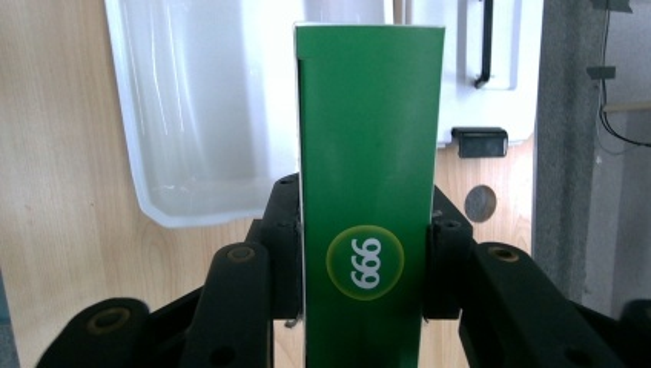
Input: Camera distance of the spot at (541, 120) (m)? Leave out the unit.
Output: 1.188
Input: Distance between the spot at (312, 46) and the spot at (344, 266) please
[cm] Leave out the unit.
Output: 5.0
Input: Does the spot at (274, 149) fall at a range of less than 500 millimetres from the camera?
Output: Yes.
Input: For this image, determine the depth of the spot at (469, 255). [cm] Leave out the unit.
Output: 7.8
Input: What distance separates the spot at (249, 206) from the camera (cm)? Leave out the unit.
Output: 22.4
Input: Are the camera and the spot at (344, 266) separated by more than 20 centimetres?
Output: No.
